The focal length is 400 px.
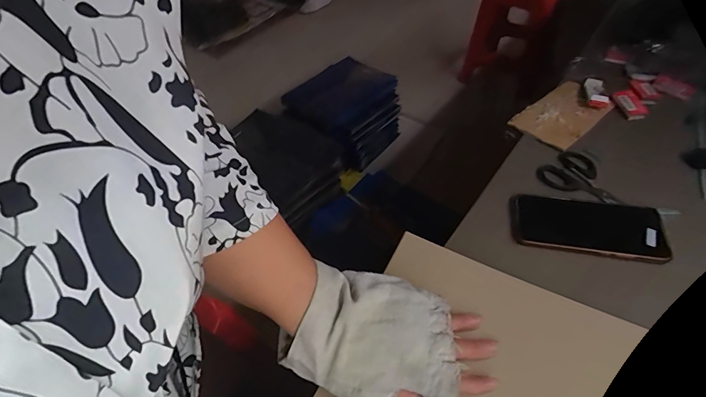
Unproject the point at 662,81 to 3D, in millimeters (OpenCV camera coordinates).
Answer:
(532, -202, 685)

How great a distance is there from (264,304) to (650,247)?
42.8 centimetres

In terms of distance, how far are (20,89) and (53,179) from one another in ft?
0.097

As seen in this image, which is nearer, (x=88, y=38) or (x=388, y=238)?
(x=88, y=38)

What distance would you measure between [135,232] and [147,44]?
7.5 centimetres

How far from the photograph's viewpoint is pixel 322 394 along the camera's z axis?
0.349m

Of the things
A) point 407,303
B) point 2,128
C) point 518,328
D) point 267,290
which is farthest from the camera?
point 518,328

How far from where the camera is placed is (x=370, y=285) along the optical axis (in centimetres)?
35.8

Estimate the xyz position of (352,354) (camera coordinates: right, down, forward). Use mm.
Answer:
(0, 128, 328)

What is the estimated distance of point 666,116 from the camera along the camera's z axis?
63.6 centimetres

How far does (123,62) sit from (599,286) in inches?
20.30

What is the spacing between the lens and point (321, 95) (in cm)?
192.2

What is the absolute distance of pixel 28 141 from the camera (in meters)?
0.124

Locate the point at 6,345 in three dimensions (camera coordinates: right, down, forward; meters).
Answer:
(-0.107, 0.045, 0.124)

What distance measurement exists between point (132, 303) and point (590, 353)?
1.411ft

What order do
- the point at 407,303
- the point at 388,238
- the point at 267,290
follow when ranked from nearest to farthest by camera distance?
1. the point at 267,290
2. the point at 407,303
3. the point at 388,238

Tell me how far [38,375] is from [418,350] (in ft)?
0.900

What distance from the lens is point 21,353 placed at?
0.416 ft

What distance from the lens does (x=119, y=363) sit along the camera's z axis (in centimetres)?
16.2

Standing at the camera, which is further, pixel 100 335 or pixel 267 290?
pixel 267 290

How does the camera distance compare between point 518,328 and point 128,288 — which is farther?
point 518,328

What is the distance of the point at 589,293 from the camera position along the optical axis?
472 mm

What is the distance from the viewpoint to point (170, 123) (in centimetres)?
16.9
